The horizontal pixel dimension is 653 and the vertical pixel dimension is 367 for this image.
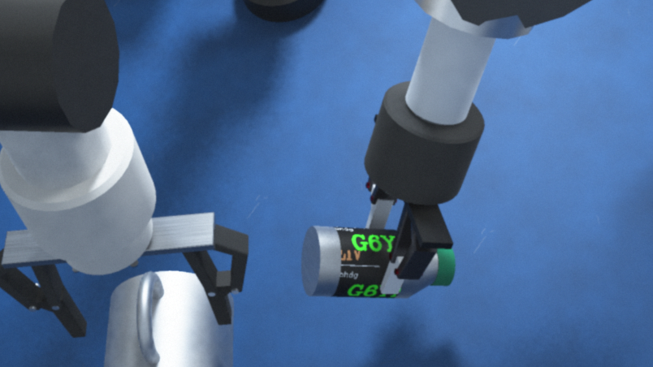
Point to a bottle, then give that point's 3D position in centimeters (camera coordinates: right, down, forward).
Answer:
(361, 264), at (2.5, 5.6, 70.6)

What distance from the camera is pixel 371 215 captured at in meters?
0.741

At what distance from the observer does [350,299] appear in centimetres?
82.5

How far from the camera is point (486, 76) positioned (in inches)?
34.79

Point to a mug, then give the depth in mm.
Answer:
[171, 335], 690 mm

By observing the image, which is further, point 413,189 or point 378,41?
point 378,41

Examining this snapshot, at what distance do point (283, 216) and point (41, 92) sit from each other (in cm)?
44.0

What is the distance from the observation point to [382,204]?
733 mm

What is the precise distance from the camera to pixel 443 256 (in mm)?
736

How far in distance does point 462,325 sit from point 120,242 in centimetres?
33.9

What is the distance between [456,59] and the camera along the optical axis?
60.6 centimetres

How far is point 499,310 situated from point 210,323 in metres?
0.234

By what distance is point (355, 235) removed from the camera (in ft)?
2.347

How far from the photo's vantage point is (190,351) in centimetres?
68.7

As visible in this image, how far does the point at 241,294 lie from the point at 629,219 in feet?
1.050

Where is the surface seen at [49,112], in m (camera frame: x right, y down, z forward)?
(-0.122, -0.031, 0.450)

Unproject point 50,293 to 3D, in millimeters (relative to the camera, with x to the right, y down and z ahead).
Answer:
(-172, 69, 633)

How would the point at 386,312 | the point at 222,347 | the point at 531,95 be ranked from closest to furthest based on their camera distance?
the point at 222,347 < the point at 386,312 < the point at 531,95

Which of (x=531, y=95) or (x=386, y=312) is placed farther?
(x=531, y=95)
